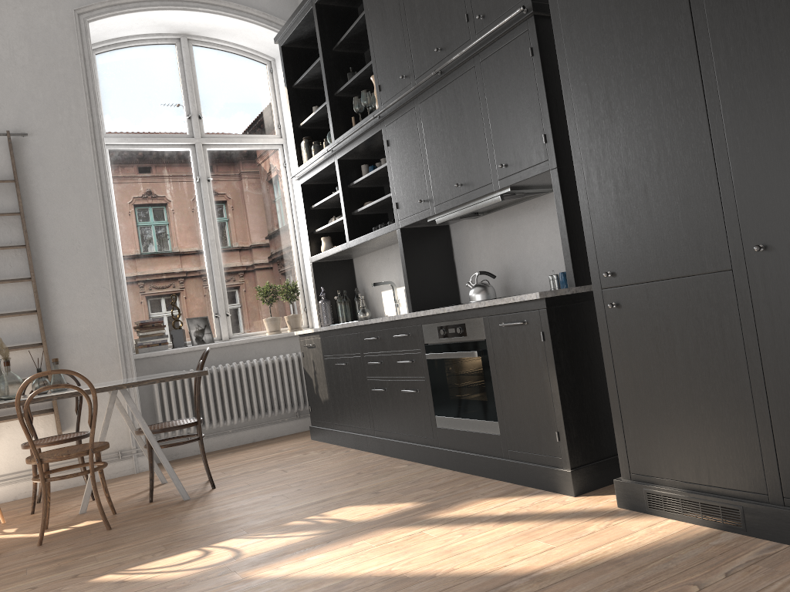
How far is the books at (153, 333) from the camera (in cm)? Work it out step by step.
Endpoints: (137, 334), (165, 332)
Physical size: about 24.9 cm
Apparent size = sqrt((165 - 137)^2 + (334 - 332)^2) = 28 px
Focal length: about 680 px
Distance = focal length * physical size / apparent size = 680 * 24.9 / 28 = 604.7 cm
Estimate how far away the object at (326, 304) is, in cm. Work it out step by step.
Endpoints: (321, 286), (327, 326)
Physical size: about 34.9 cm
Apparent size = sqrt((327 - 321)^2 + (326 - 286)^2) = 40 px
Distance = focal length * physical size / apparent size = 680 * 34.9 / 40 = 593.3 cm
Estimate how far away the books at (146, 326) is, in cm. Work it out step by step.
Endpoints: (133, 326), (163, 323)
Physical size: about 26.4 cm
Apparent size = sqrt((163 - 133)^2 + (326 - 323)^2) = 30 px
Distance = focal length * physical size / apparent size = 680 * 26.4 / 30 = 598.4 cm
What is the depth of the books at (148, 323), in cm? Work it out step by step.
Endpoints: (134, 324), (163, 322)
Physical size: about 25.9 cm
Apparent size = sqrt((163 - 134)^2 + (324 - 322)^2) = 29 px
Distance = focal length * physical size / apparent size = 680 * 25.9 / 29 = 607.3 cm
